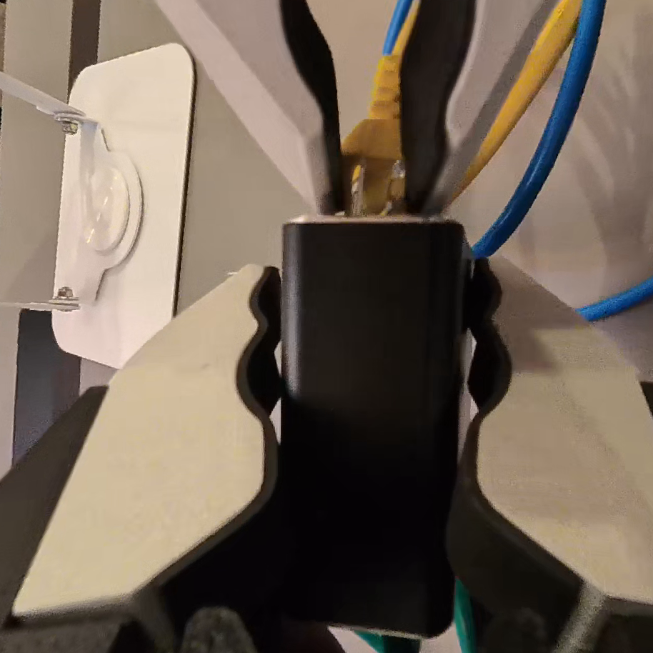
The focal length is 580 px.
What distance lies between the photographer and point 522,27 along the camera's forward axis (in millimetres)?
68

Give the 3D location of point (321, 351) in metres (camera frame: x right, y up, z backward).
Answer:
(0.000, -0.004, -0.089)

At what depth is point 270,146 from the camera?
8.5cm

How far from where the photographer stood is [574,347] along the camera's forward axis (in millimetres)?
95

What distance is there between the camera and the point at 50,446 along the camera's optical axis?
8.3 centimetres

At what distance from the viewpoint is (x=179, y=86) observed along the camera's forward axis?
0.386 meters

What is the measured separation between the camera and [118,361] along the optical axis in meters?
0.433

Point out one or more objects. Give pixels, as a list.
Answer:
- blue cord (562,105)

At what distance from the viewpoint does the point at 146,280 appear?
410 mm

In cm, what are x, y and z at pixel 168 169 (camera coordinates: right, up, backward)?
(-10.3, 10.6, -39.2)

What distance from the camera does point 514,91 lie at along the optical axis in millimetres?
146
